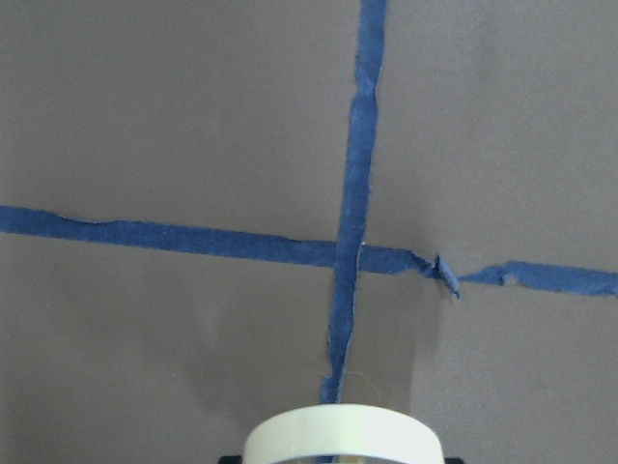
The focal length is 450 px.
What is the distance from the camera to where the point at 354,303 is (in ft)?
0.566

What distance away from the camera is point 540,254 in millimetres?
170

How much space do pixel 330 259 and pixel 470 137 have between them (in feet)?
0.225

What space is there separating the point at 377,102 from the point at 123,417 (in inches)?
6.17

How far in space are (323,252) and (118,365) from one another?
0.092 m

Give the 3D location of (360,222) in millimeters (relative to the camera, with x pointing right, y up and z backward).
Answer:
(19, 4, -169)

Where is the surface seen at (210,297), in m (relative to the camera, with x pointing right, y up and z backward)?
(-0.038, -0.024, -0.173)

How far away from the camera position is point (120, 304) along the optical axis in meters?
0.174

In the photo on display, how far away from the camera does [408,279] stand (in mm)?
171

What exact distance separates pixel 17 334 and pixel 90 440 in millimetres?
51

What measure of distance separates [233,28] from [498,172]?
110 mm

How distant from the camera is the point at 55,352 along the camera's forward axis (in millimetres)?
176

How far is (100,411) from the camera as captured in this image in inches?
7.03

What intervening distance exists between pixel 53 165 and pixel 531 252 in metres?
0.183

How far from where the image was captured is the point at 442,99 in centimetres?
16.4

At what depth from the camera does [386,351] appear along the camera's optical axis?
175 mm

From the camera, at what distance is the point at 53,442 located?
0.591 ft

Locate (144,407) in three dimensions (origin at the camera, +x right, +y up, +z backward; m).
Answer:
(-0.066, -0.069, -0.178)
